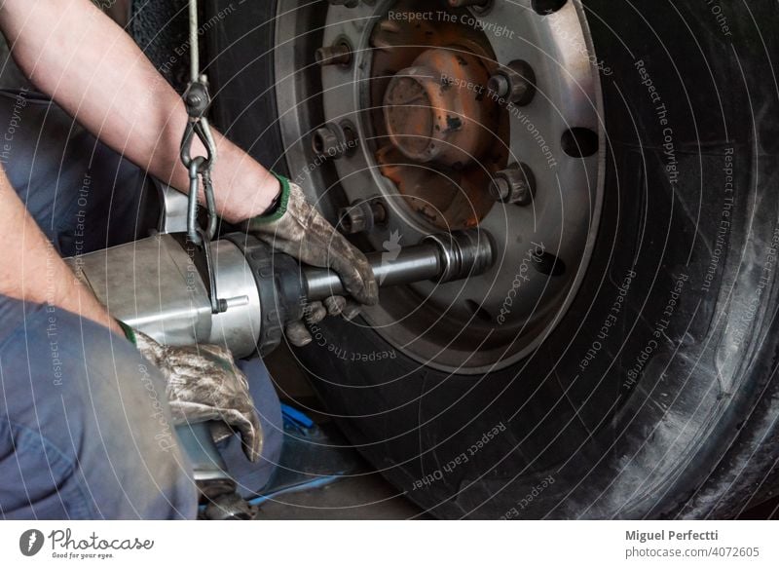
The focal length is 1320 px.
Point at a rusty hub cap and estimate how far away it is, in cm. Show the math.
Location: (440, 109)
Opposite edges: (437, 49), (443, 165)
Span in pixels = √((443 - 437)² + (165 - 49)²) = 116 px
Physical span ≈ 12.1 cm
Depth = focal length × physical span / span in pixels = 1320 × 12.1 / 116 = 137.7 cm
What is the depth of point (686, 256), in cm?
112.7
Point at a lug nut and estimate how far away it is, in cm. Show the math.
Location: (514, 83)
Opposite edges: (487, 83), (535, 84)
Span in pixels = √((535 - 487)² + (84 - 83)²) = 48 px
Physical span ≈ 4.6 cm
Depth = focal length × physical span / span in pixels = 1320 × 4.6 / 48 = 126.5 cm
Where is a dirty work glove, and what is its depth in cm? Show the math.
Location: (315, 251)
Opposite edges: (277, 175), (354, 316)
Span in pixels = √((354 - 277)² + (316 - 175)²) = 161 px
Physical span ≈ 16.2 cm
Depth = focal length × physical span / span in pixels = 1320 × 16.2 / 161 = 132.8 cm
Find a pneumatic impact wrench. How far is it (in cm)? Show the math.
Location: (242, 305)
Opposite edges: (111, 314), (491, 249)
Span in pixels = √((491 - 111)² + (314 - 249)²) = 386 px
Physical span ≈ 36.9 cm
Depth = focal length × physical span / span in pixels = 1320 × 36.9 / 386 = 126.2 cm
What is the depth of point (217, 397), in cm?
121.1
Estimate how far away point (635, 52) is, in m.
1.136
